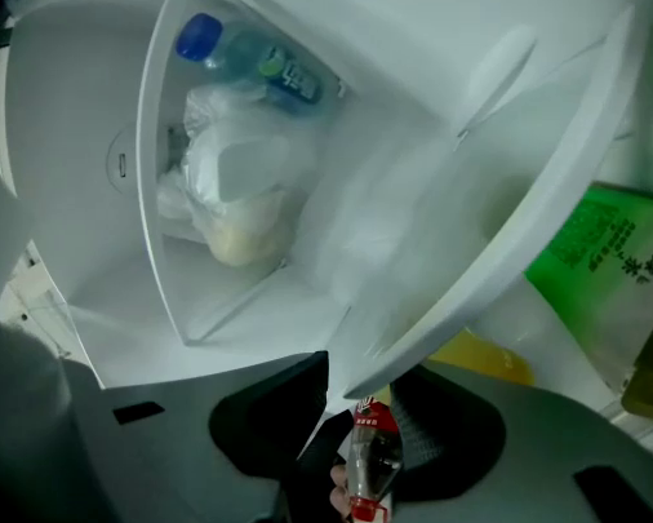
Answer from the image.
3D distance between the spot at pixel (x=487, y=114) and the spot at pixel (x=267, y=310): 0.428 m
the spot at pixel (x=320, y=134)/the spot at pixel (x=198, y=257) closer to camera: the spot at pixel (x=320, y=134)
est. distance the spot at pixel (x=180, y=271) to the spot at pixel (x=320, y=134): 0.376 m
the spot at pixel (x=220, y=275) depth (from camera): 0.393 m
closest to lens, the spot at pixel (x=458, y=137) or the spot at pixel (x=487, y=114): the spot at pixel (x=487, y=114)
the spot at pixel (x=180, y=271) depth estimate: 0.363 m
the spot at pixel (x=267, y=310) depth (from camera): 0.375 m
